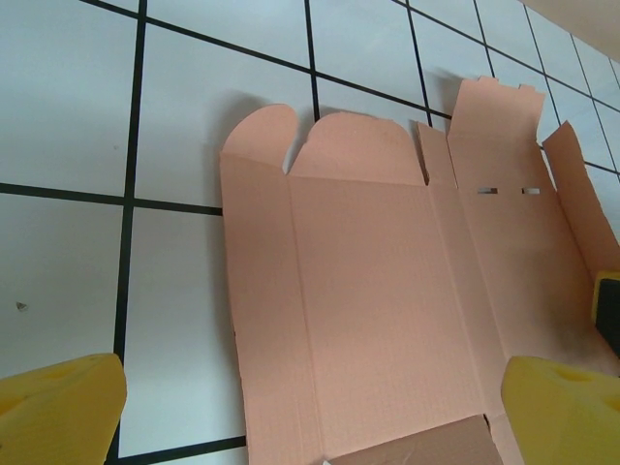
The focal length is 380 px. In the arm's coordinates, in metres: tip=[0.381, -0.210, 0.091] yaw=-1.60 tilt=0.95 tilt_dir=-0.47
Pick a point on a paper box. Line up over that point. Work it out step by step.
Paper box: at (394, 268)
Spot straight below the gripper: (213, 377)
Gap right in the picture ≈ 0.101 m
Gap up in the picture ≈ 0.061 m
Picture right, in the arm's axes = (cos(yaw), sin(yaw)) = (cos(-1.60), sin(-1.60)) = (-0.029, -1.000)
Picture up, in the arm's axes = (-sin(yaw), cos(yaw)) = (1.000, -0.029)
Move = gap right · picture right + gap up · picture up = 0.101 · (-0.029, -1.000) + 0.061 · (1.000, -0.029) = (0.058, -0.103) m
Target = tip + move = (0.381, -0.210) + (0.058, -0.103) = (0.439, -0.313) m
Length of the move = √(0.058² + (-0.103)²) = 0.118 m
Lined up already (within 0.02 m)? 0.118 ≥ 0.02, so no
